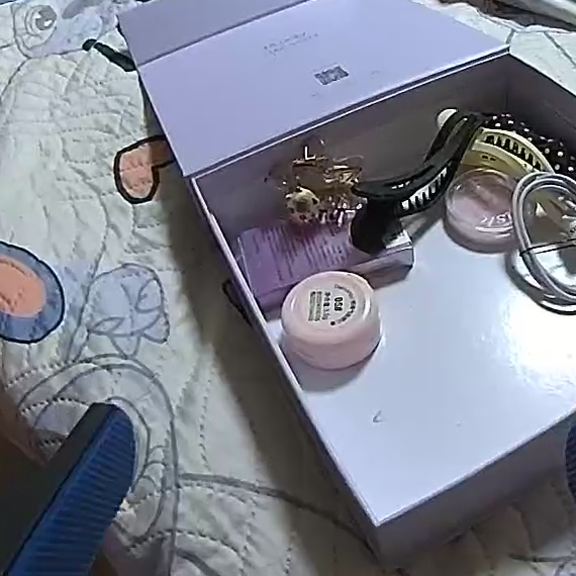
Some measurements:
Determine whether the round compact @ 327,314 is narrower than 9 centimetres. Yes.
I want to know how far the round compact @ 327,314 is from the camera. The camera is 30.2 centimetres from the round compact @ 327,314.
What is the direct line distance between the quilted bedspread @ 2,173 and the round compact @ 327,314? Just about 27.9 centimetres.
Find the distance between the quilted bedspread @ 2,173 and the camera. 40.6 centimetres, roughly.
